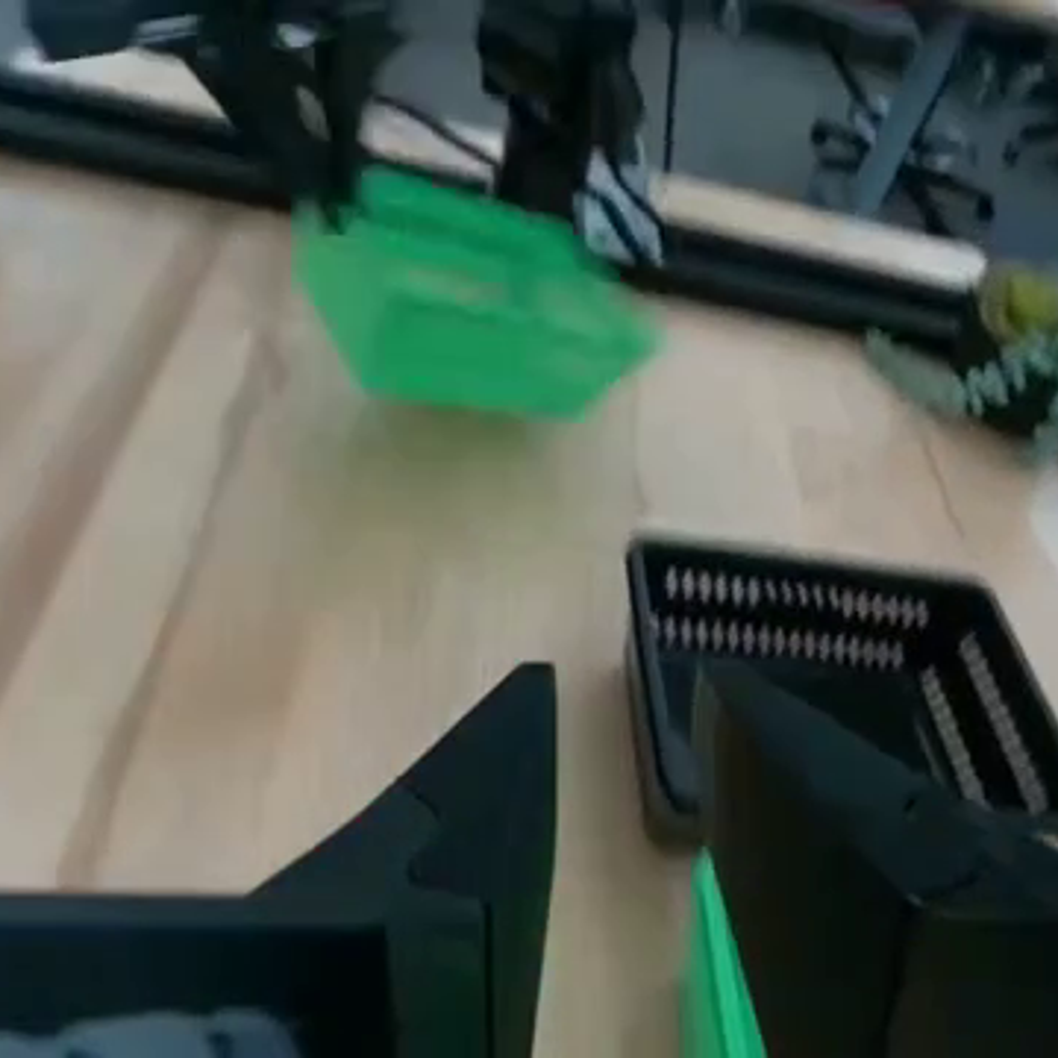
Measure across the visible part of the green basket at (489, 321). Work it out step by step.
True span ≈ 15.8 cm
Opposite edges: (297, 254), (638, 362)
Apparent span = √((638 - 297)² + (362 - 254)²) = 358 px
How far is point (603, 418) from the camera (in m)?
0.50
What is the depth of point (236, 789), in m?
0.31
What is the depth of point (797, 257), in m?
0.64
